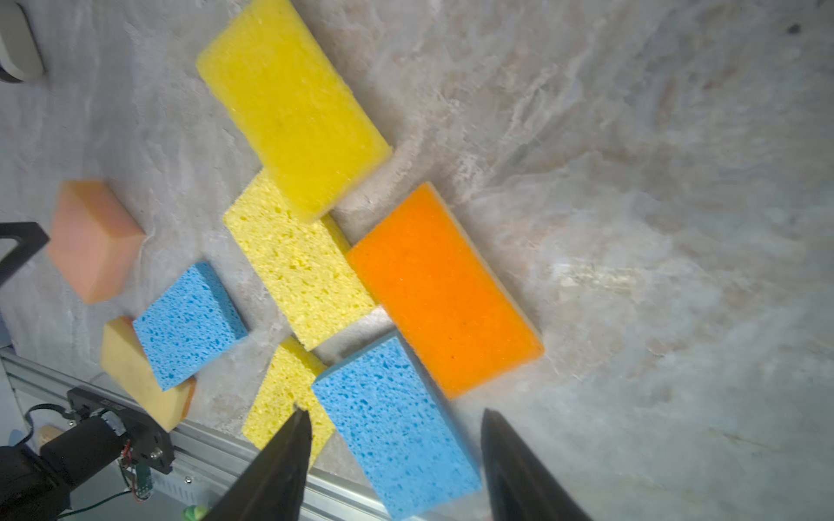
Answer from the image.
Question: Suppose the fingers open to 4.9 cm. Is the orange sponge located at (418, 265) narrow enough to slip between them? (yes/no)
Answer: No.

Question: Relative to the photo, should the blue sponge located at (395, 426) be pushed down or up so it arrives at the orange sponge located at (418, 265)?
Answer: Up.

